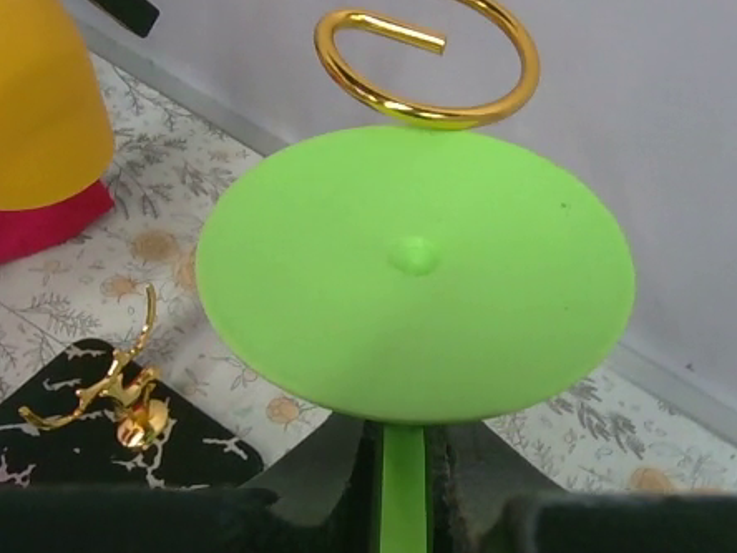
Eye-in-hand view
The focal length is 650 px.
The distance from the camera to the surface at (x=314, y=359) is four inches.
The distance from the camera to the surface at (x=289, y=301) is four inches.
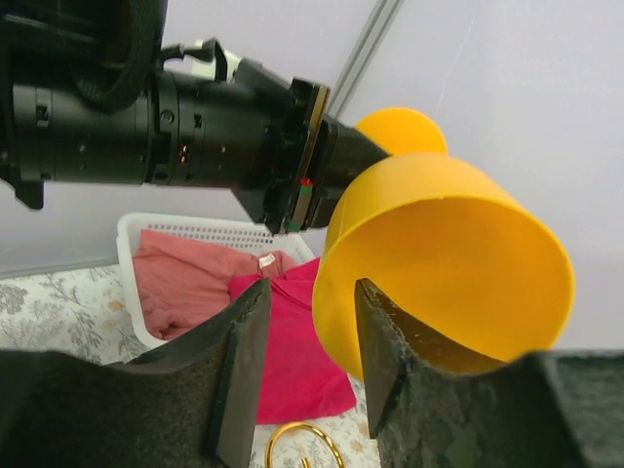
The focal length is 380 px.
The distance from the camera to the surface at (x=327, y=404) is twenty-four inches.
The distance from the camera to the surface at (x=296, y=38) is twenty-five inches.
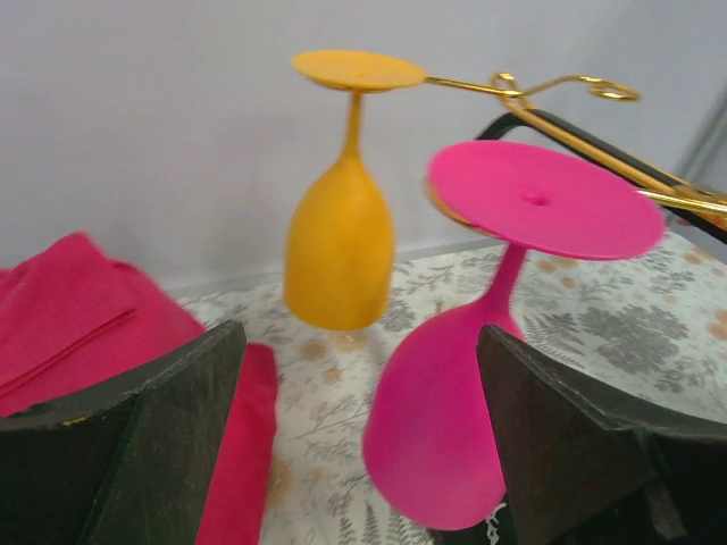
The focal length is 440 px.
The distance from the camera to the surface at (x=468, y=127) is twenty-one inches.
The distance from the camera to the surface at (x=66, y=302) is twelve inches.
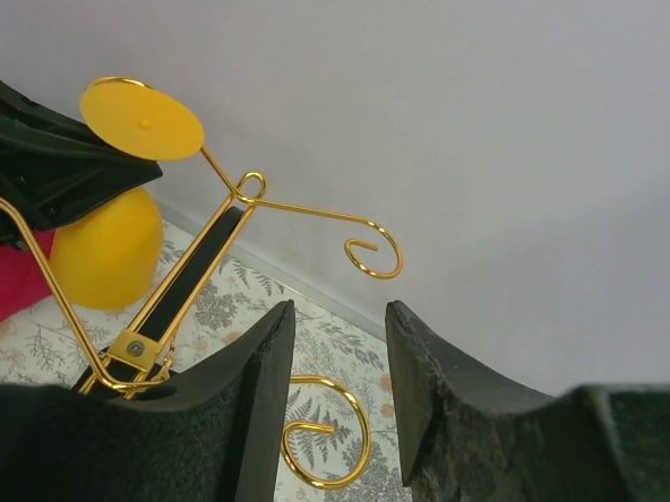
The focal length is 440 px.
The distance from the camera to the surface at (x=151, y=357) is eight inches.
The distance from the camera to the surface at (x=454, y=17) is fifteen inches.
